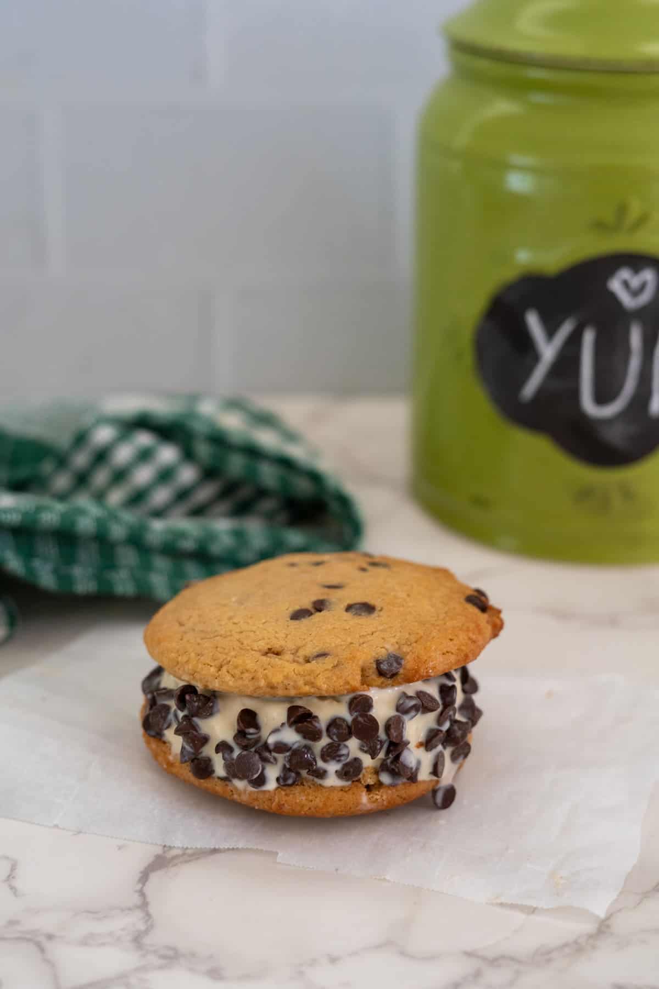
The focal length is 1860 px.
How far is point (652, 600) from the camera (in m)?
0.599
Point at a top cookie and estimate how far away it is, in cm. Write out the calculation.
Position in the image: (322, 627)
Edges: (144, 636), (497, 615)
Size in pixels = √((497 - 144)² + (636 - 615)²) = 354 px
Actual size ≈ 9.0 cm
Depth = focal length × actual size / size in pixels = 1860 × 9.0 / 354 = 47.3 cm
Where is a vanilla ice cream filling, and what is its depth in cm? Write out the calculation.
Position in the image: (317, 732)
Edges: (145, 729), (468, 732)
Size in pixels = √((468 - 145)² + (732 - 729)²) = 323 px
Actual size ≈ 8.0 cm
Depth = focal length × actual size / size in pixels = 1860 × 8.0 / 323 = 46.1 cm
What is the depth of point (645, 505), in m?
0.612
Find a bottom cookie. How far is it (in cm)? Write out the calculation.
Position in the image: (300, 792)
Edges: (151, 754), (427, 792)
Size in pixels = √((427 - 151)² + (792 - 754)²) = 279 px
Actual size ≈ 6.9 cm
Depth = focal length × actual size / size in pixels = 1860 × 6.9 / 279 = 46.0 cm
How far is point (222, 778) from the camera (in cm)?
46.5
